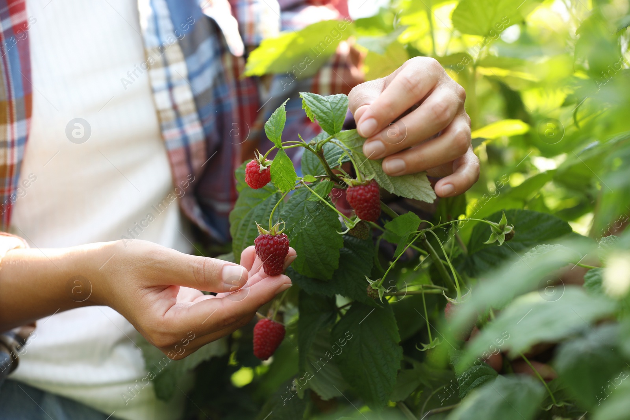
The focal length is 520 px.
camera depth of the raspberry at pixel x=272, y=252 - 12.0 inches
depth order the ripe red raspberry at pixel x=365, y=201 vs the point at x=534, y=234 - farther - The point at x=534, y=234
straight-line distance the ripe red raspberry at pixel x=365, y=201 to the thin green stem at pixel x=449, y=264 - 2.7 inches
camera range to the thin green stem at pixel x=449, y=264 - 12.4 inches
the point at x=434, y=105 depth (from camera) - 12.4 inches
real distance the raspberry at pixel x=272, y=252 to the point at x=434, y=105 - 5.2 inches
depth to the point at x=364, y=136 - 12.1 inches
